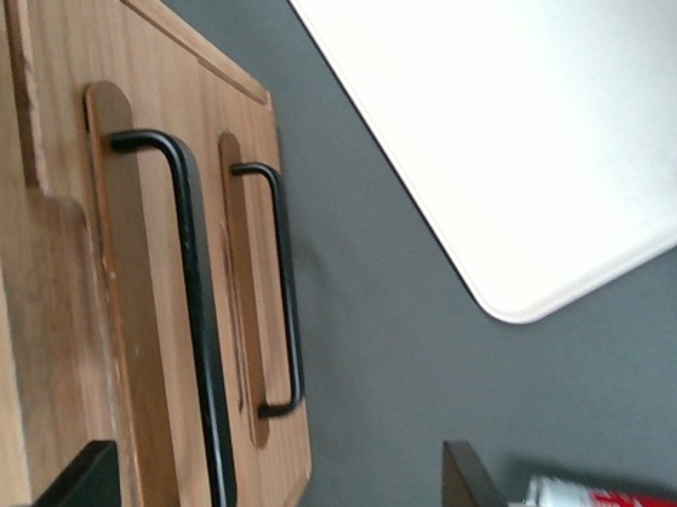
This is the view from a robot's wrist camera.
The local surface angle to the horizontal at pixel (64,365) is 89°.
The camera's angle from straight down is 11°.
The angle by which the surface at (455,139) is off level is 0°.
